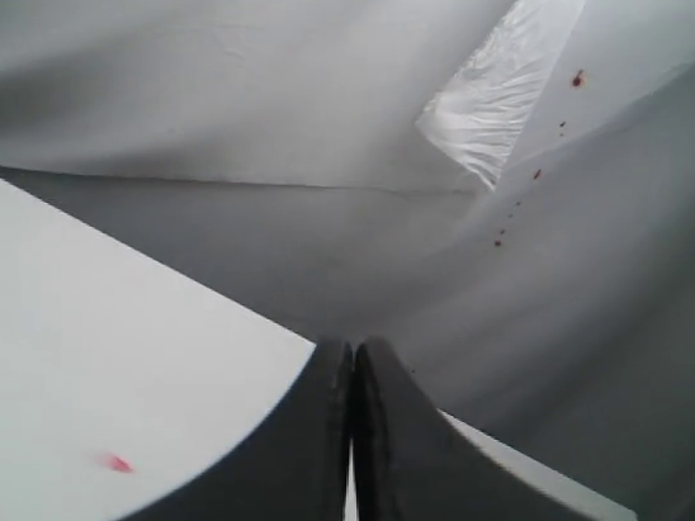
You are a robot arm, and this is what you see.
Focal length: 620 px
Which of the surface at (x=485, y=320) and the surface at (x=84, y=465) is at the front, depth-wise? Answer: surface at (x=84, y=465)
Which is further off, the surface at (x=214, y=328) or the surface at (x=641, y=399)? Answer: surface at (x=641, y=399)
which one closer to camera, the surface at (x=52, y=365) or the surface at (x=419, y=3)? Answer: surface at (x=52, y=365)
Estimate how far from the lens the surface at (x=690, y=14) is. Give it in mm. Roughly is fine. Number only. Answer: 826
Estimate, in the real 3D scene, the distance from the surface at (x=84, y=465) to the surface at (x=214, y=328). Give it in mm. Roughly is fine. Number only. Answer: 235
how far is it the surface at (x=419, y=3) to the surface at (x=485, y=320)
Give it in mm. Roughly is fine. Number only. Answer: 497
